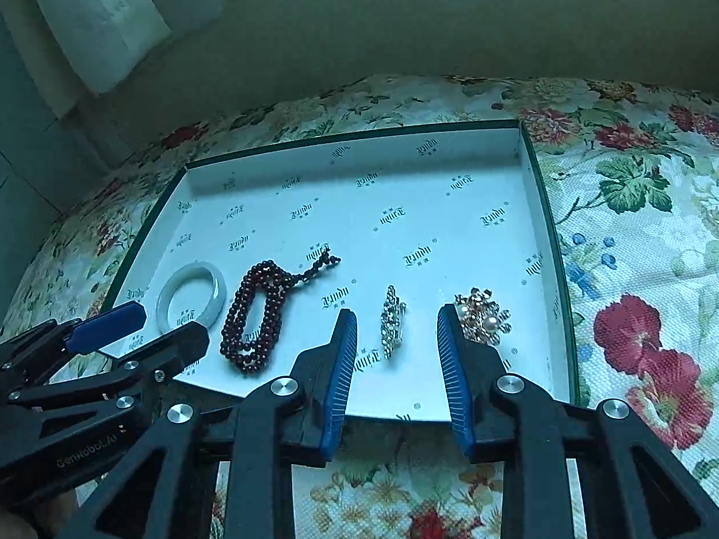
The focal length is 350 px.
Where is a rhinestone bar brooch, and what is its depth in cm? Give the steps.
Position in the image: (391, 321)
Edge pixels: (388, 359), (396, 291)
Size in the image = sqrt((396 - 388)^2 + (359 - 291)^2) = 68 px
Physical size: about 4.0 cm
Depth = focal length * physical size / size in the image = 350 * 4.0 / 68 = 20.6 cm
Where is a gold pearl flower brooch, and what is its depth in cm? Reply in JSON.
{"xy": [484, 311], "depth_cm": 17.9}
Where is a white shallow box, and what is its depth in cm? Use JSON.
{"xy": [423, 215], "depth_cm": 25.1}
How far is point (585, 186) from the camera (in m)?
0.243
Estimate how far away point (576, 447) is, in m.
0.062
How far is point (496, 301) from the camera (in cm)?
19.7
